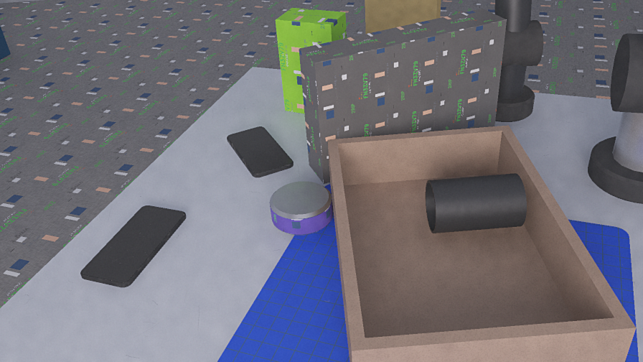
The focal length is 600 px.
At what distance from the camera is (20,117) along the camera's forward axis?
2.612 metres

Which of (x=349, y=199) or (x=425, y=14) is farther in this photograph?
(x=425, y=14)

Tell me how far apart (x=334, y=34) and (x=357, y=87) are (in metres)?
0.190

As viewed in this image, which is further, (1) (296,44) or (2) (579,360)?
(1) (296,44)

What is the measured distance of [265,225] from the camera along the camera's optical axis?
83.3cm

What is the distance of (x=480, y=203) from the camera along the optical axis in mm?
731

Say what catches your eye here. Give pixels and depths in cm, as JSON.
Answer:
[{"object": "phone", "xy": [133, 246], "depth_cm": 79.9}, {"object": "box", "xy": [402, 81], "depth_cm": 86.7}, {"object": "mug", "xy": [475, 202], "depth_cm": 73.1}]

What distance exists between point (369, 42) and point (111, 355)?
1.706 feet

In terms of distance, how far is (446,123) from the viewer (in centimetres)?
94.0

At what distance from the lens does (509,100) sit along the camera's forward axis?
1015 mm

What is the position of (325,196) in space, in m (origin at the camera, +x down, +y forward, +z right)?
(0.021, 0.816, 0.005)

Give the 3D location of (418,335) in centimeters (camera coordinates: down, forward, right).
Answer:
(14.2, 55.8, 9.0)

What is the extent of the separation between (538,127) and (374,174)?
1.041 feet

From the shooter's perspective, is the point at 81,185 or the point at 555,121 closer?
the point at 555,121

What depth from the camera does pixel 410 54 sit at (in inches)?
33.40

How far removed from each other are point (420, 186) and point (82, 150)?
5.964 feet

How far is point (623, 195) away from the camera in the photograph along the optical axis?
82.2 centimetres

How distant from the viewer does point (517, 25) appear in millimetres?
955
